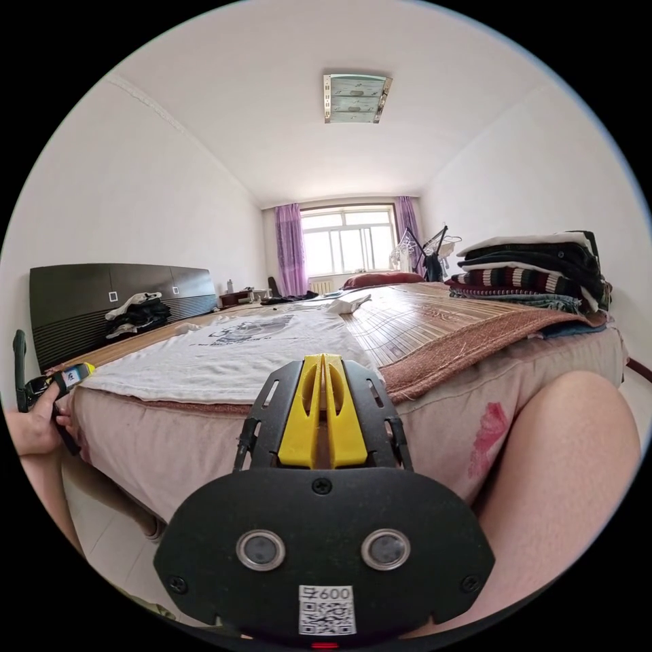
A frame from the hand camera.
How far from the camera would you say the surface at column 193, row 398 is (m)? 0.17 meters
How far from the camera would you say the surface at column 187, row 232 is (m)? 1.88 meters
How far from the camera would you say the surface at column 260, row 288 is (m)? 4.28 meters
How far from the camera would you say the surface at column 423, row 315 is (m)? 0.31 meters
